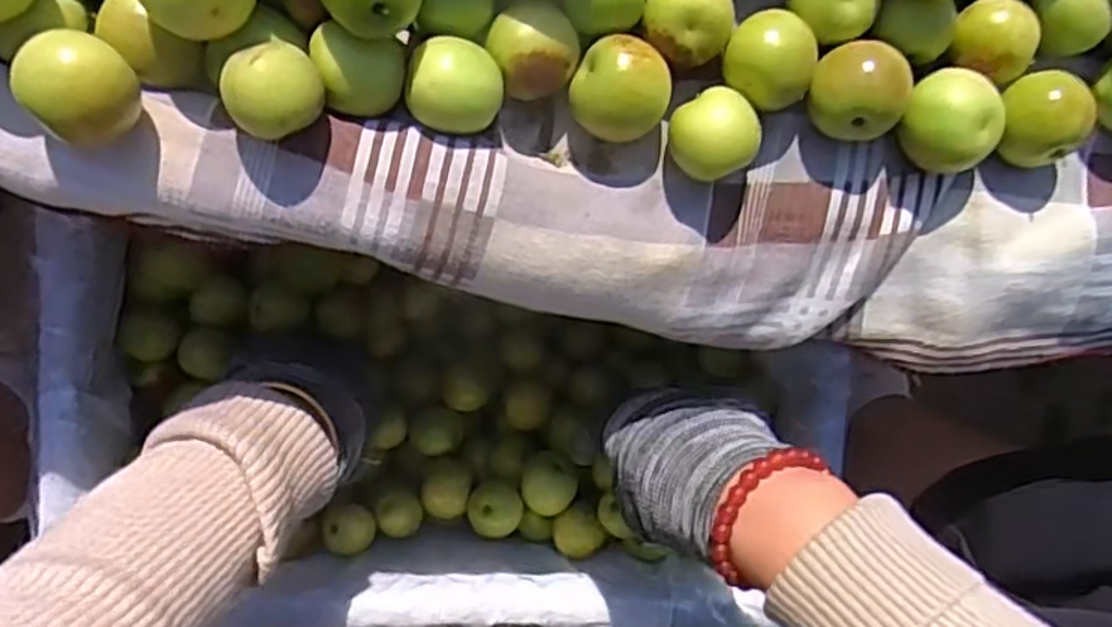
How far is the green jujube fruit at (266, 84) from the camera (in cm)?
26.5
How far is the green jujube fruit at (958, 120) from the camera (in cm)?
31.7
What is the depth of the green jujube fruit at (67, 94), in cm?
25.6
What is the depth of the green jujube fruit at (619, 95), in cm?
30.1
